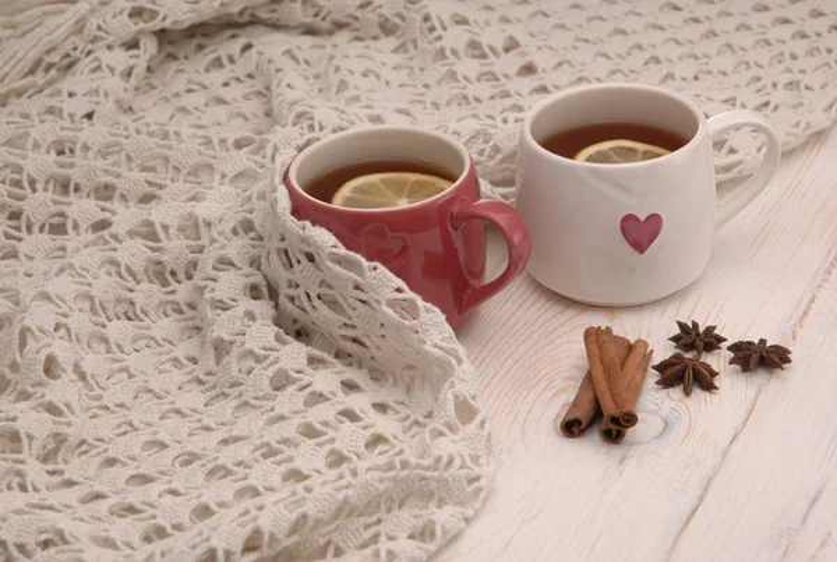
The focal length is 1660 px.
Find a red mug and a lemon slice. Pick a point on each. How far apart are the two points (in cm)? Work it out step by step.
Red mug: at (419, 226), depth ~ 77.2 cm
Lemon slice: at (388, 190), depth ~ 80.4 cm
Gap in the image plane ~ 2.4 cm
Depth gap = 80.4 - 77.2 = 3.2 cm
Straight-line distance = sqrt(gap in the image plane**2 + depth gap**2) = sqrt(2.4**2 + 3.2**2) = 4.0 cm
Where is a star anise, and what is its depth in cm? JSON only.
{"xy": [685, 373], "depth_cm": 77.1}
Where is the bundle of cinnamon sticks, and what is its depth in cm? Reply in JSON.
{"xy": [608, 385], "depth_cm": 76.3}
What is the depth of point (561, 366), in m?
0.800
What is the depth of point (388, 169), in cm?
82.2
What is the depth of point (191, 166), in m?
0.905
